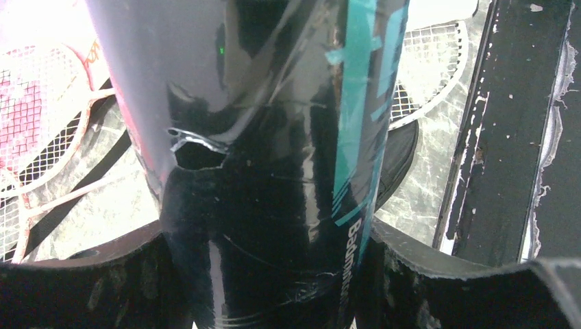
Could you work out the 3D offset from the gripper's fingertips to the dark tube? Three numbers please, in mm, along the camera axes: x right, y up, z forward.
0, 32, -98
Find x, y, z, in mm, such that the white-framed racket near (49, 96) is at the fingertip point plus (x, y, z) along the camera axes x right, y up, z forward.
-295, 105, 217
